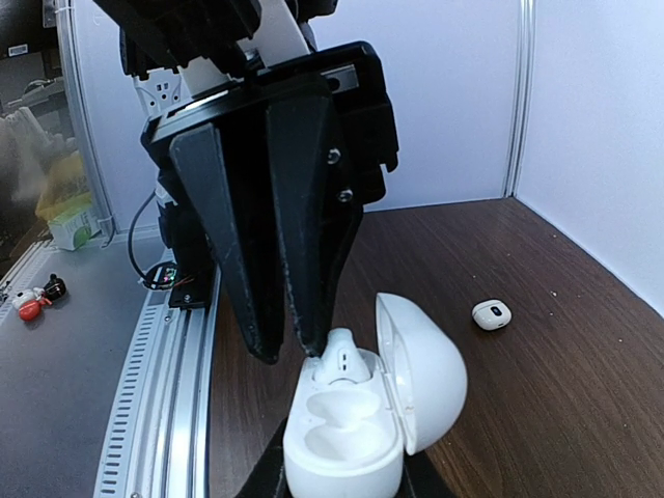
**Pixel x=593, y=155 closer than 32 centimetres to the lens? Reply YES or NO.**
NO

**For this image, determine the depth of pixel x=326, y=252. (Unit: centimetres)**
12.6 centimetres

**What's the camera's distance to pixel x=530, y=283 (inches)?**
20.7 inches

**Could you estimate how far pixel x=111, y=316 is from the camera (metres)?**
0.480 metres

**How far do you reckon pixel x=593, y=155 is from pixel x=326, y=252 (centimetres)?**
71.0 centimetres

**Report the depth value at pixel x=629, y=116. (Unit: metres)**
0.460 metres

